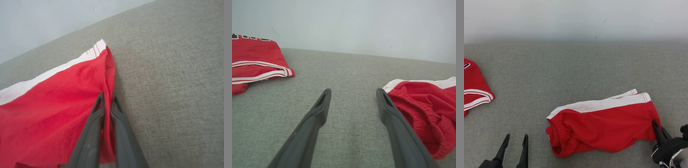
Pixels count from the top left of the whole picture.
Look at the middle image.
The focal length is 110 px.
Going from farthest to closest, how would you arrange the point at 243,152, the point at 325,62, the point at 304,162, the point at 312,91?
1. the point at 325,62
2. the point at 312,91
3. the point at 243,152
4. the point at 304,162

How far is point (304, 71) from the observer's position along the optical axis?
0.270 m

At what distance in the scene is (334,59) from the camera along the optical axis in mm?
336

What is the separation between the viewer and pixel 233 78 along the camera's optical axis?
0.201m

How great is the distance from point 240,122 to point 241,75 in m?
0.091

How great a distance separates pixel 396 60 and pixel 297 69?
31.5 centimetres

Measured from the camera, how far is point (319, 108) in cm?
8.4

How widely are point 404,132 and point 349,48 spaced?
54.4cm

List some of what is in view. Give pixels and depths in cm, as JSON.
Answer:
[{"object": "jersey", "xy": [238, 58], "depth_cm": 23.0}, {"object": "garment", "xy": [448, 109], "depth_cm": 15.2}]

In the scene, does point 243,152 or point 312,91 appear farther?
point 312,91

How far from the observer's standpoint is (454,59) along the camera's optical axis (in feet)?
2.002

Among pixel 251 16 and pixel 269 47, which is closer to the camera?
pixel 269 47

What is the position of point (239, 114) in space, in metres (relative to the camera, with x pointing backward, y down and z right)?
(-0.175, 0.045, -0.154)

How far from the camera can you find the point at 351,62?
12.84 inches

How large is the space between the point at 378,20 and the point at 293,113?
51.5cm

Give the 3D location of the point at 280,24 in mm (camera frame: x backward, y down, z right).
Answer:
(-502, -260, -275)

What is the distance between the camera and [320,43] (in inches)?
21.67

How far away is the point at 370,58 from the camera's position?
1.238 ft
